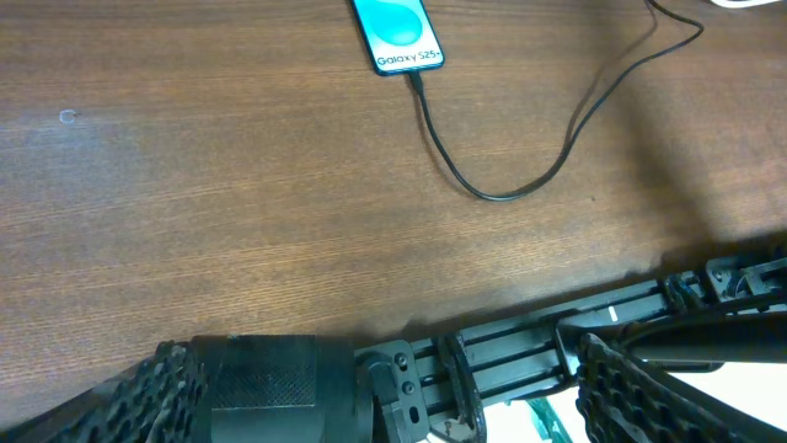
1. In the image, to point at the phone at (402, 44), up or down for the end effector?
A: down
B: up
B: up
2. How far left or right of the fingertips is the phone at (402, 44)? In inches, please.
right: 0.3 in
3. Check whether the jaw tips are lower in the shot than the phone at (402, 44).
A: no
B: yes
B: yes
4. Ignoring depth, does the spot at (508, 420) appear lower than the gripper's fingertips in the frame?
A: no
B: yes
B: yes
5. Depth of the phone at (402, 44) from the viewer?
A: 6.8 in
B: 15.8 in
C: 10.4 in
B: 15.8 in
